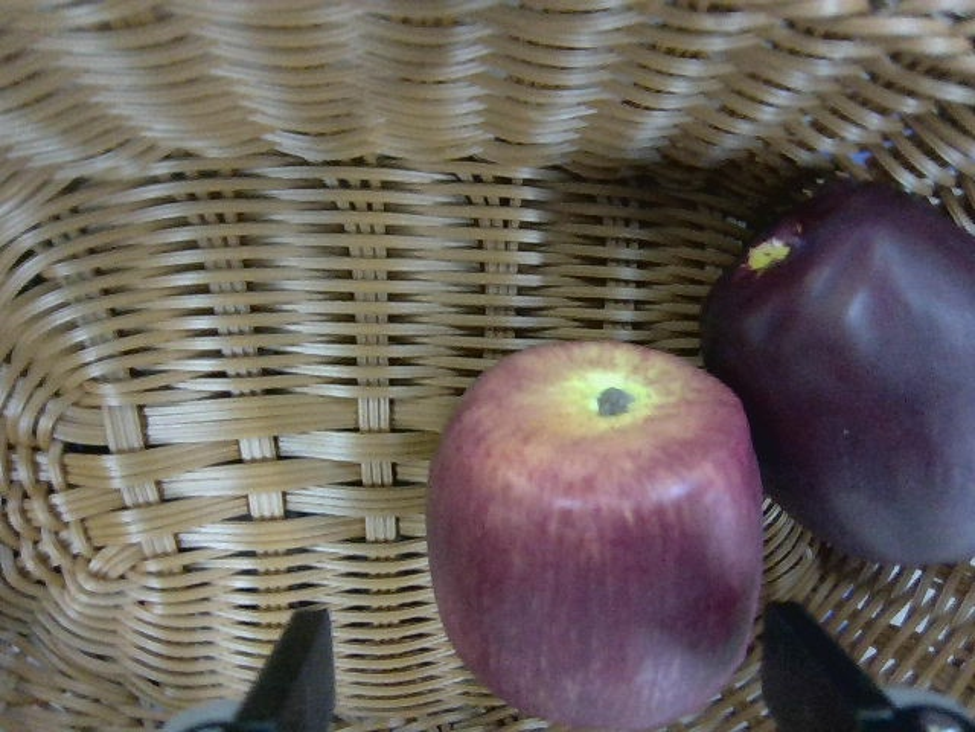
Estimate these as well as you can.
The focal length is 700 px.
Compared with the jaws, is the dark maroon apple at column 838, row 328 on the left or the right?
Easy: right.
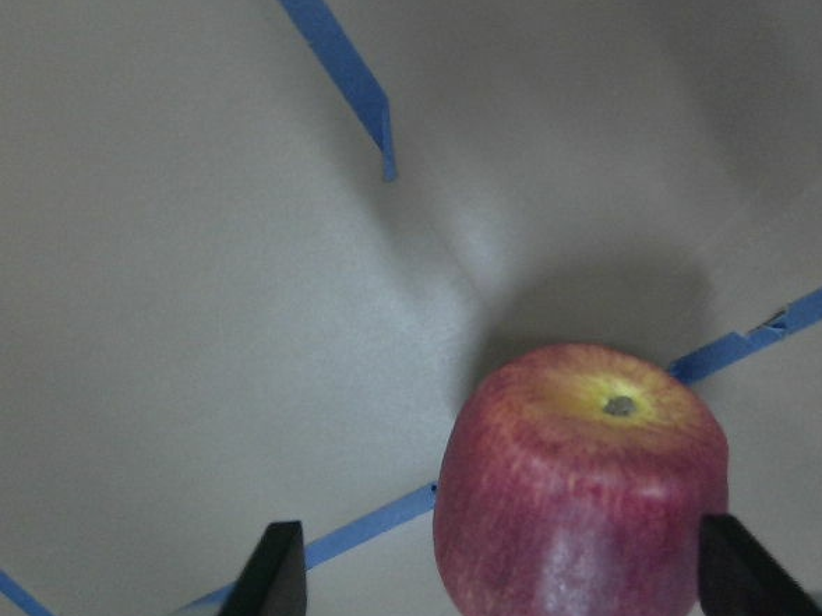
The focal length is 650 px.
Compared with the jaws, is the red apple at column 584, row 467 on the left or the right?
Easy: right.
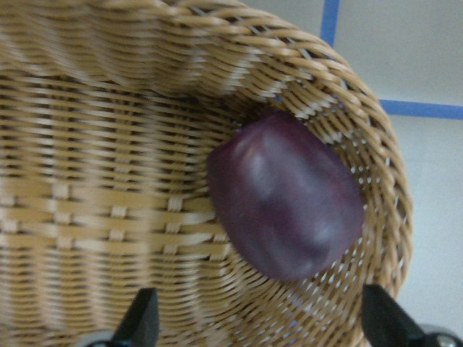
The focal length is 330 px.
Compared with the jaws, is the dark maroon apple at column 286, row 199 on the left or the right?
Easy: right.
